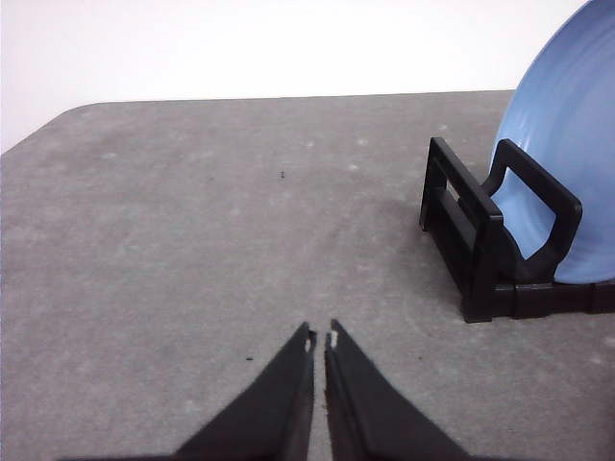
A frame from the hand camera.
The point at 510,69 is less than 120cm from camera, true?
yes

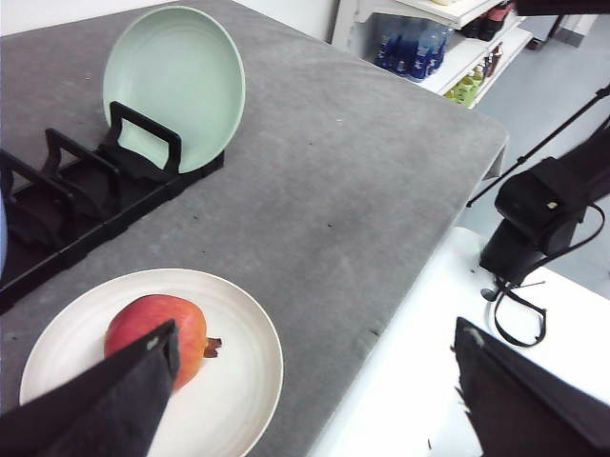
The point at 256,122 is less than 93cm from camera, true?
yes

